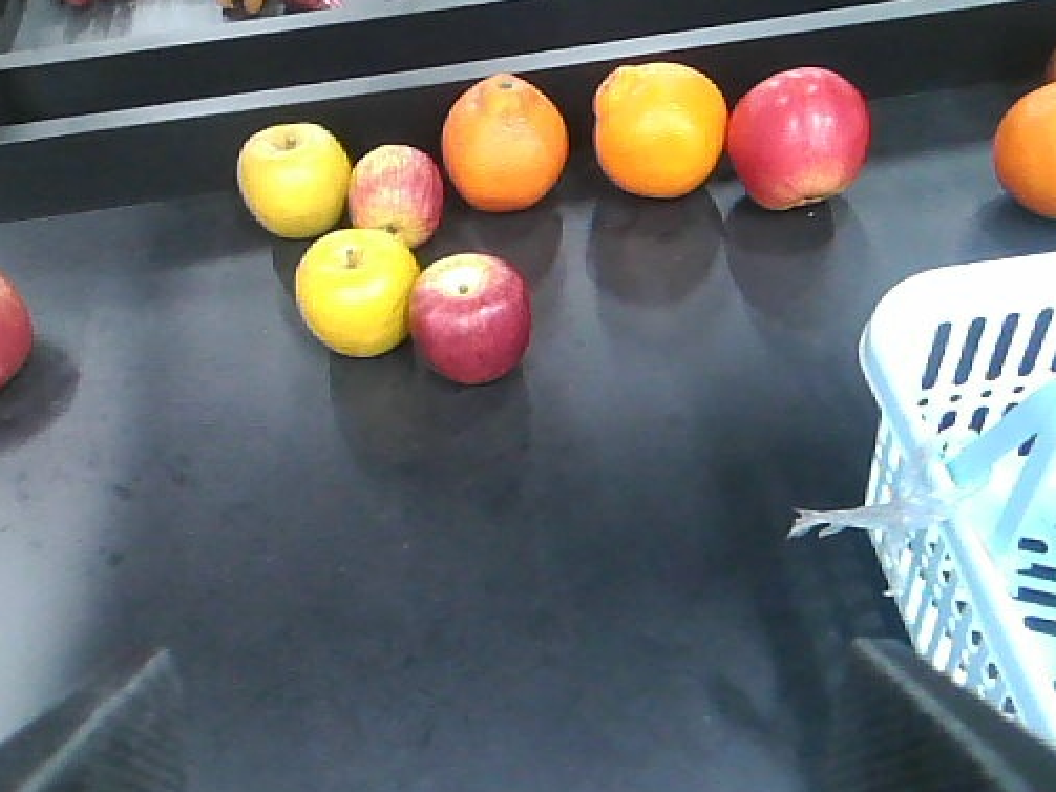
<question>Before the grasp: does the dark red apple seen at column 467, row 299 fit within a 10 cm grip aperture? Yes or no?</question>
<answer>Yes</answer>
